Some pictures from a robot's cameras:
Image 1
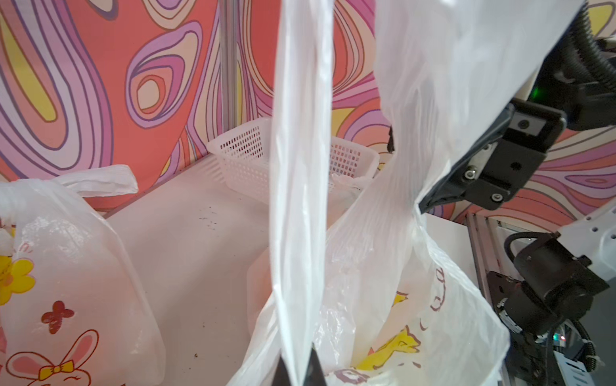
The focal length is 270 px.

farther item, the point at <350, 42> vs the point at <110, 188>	point at <350, 42>
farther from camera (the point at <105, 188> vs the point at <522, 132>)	point at <105, 188>
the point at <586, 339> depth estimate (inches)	16.9
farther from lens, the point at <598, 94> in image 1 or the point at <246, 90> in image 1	point at <246, 90> in image 1
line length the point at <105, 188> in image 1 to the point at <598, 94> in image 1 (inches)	20.8
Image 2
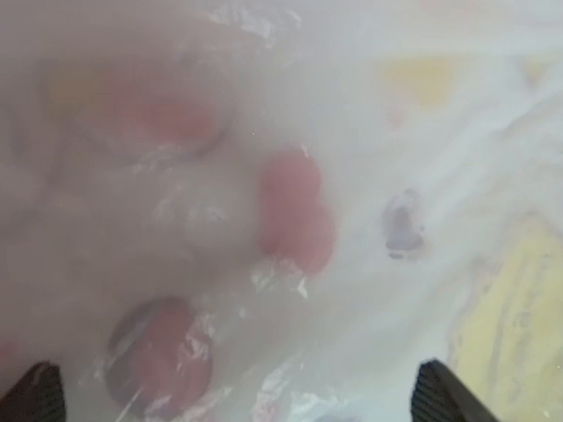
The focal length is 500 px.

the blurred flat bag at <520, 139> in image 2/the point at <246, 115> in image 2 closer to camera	point at <246, 115> in image 2
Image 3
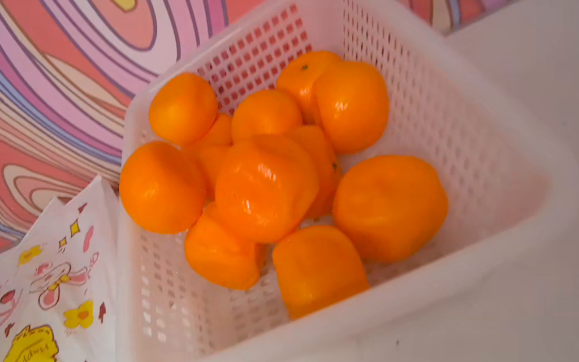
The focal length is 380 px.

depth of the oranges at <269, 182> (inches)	10.8
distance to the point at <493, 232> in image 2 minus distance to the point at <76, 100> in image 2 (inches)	2.8
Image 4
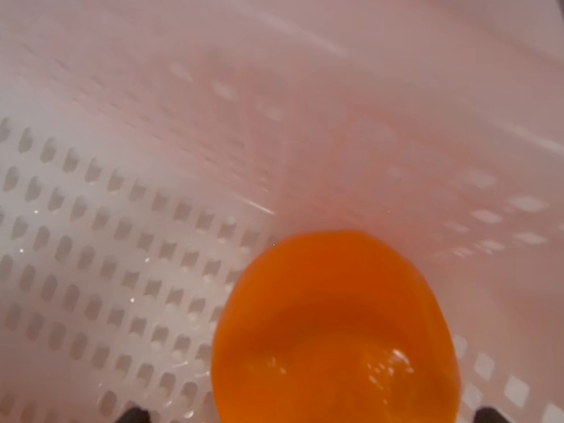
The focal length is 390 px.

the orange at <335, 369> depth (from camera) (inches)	4.0
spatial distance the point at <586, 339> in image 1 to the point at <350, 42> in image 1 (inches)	26.6
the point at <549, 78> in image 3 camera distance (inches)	15.3
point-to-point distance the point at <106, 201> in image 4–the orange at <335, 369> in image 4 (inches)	4.2
